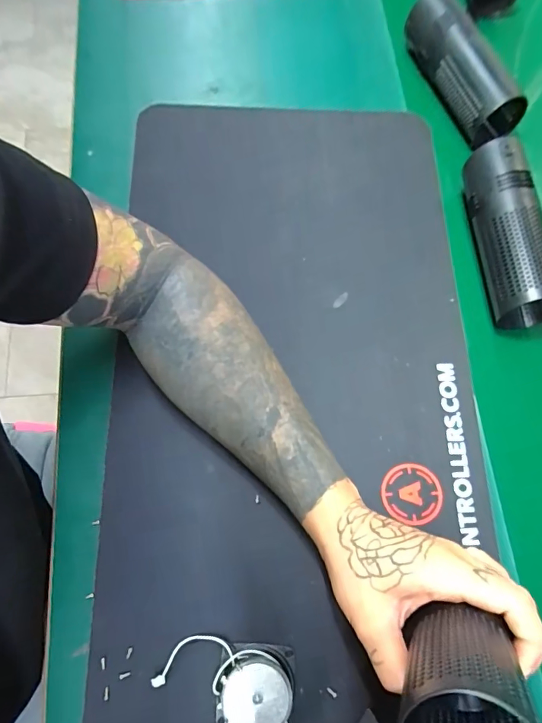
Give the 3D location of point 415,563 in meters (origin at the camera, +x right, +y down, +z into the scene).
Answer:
(0.083, 0.117, 0.235)

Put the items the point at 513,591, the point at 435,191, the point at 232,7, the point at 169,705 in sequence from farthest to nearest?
the point at 232,7 → the point at 435,191 → the point at 169,705 → the point at 513,591

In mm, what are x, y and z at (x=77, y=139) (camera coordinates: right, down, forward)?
(-204, -227, 494)

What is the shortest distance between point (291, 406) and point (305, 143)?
12.60 inches

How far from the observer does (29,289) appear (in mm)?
235

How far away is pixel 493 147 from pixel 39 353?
3.495 ft

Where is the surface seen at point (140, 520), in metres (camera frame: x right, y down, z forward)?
(-0.098, 0.121, 0.311)

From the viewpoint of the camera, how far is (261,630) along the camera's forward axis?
282 millimetres

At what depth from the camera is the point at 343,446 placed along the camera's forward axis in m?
0.344

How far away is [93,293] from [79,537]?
0.586 ft

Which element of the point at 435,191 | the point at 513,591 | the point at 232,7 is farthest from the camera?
the point at 232,7

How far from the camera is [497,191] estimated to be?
42.3 cm

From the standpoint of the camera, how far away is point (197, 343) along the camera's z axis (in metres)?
0.297

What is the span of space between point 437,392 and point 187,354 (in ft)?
0.713

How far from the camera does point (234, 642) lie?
10.92 inches

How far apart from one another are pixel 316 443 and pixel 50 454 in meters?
0.322

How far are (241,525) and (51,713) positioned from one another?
17.6 centimetres

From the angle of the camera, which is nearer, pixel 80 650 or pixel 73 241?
pixel 73 241

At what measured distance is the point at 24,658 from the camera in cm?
29.1

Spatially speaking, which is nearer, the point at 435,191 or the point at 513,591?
the point at 513,591

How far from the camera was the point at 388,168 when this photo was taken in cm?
48.4

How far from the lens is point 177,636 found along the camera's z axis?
0.907 feet
